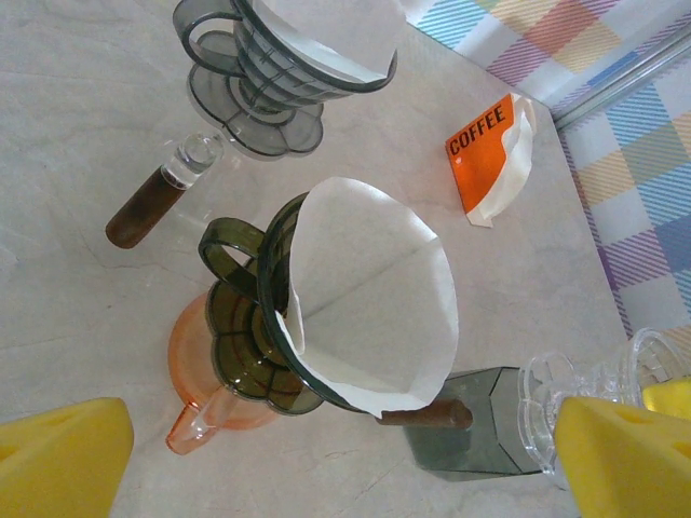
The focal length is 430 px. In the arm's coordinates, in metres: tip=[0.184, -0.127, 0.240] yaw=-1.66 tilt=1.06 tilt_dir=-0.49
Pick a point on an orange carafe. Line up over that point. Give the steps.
Orange carafe: pixel (194, 371)
Where the gripper would land: (131, 461)
Offset right in the picture ≈ 0.025 m
Offset up in the picture ≈ 0.054 m
Picture right, in the arm's axes = (cos(yaw), sin(yaw)) = (cos(-1.66), sin(-1.66)) = (-0.089, -0.996)
Picture up, in the arm's axes = (-sin(yaw), cos(yaw)) = (0.996, -0.089)
Move = offset right × picture right + offset up × picture up = 0.025 × (-0.089, -0.996) + 0.054 × (0.996, -0.089) = (0.052, -0.030) m
New position = tip + move = (0.184, -0.127) + (0.052, -0.030) = (0.236, -0.157) m
Length of the move = √(0.052² + (-0.030)²) = 0.060 m
Lined up already (within 0.02 m)? 0.060 ≥ 0.02, so no
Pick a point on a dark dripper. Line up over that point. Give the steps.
Dark dripper: pixel (242, 336)
Where the gripper would land: (131, 461)
Offset right in the picture ≈ 0.027 m
Offset up in the picture ≈ 0.060 m
Picture right, in the arm's axes = (cos(yaw), sin(yaw)) = (cos(-1.66), sin(-1.66)) = (-0.089, -0.996)
Picture up, in the arm's axes = (-sin(yaw), cos(yaw)) = (0.996, -0.089)
Move = offset right × picture right + offset up × picture up = 0.027 × (-0.089, -0.996) + 0.060 × (0.996, -0.089) = (0.057, -0.032) m
New position = tip + move = (0.184, -0.127) + (0.057, -0.032) = (0.241, -0.159) m
Length of the move = √(0.057² + (-0.032)²) = 0.065 m
Lined up already (within 0.02 m)? 0.065 ≥ 0.02, so no
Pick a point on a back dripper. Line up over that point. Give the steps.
Back dripper: pixel (255, 97)
Where the gripper would land: (131, 461)
Offset right in the picture ≈ 0.004 m
Offset up in the picture ≈ 0.192 m
Picture right, in the arm's axes = (cos(yaw), sin(yaw)) = (cos(-1.66), sin(-1.66)) = (-0.089, -0.996)
Picture up, in the arm's axes = (-sin(yaw), cos(yaw)) = (0.996, -0.089)
Move = offset right × picture right + offset up × picture up = 0.004 × (-0.089, -0.996) + 0.192 × (0.996, -0.089) = (0.191, -0.021) m
New position = tip + move = (0.184, -0.127) + (0.191, -0.021) = (0.375, -0.148) m
Length of the move = √(0.191² + (-0.021)²) = 0.192 m
Lined up already (within 0.02 m)? 0.192 ≥ 0.02, so no
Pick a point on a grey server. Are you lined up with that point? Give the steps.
Grey server: pixel (486, 432)
Where the gripper would land: (131, 461)
Offset right in the picture ≈ 0.222 m
Offset up in the picture ≈ 0.020 m
Picture right, in the arm's axes = (cos(yaw), sin(yaw)) = (cos(-1.66), sin(-1.66)) = (-0.089, -0.996)
Picture up, in the arm's axes = (-sin(yaw), cos(yaw)) = (0.996, -0.089)
Move = offset right × picture right + offset up × picture up = 0.222 × (-0.089, -0.996) + 0.020 × (0.996, -0.089) = (0.000, -0.223) m
New position = tip + move = (0.184, -0.127) + (0.000, -0.223) = (0.184, -0.350) m
Length of the move = √(0.000² + (-0.223)²) = 0.223 m
Lined up (within 0.02 m)? 0.223 ≥ 0.02, so no
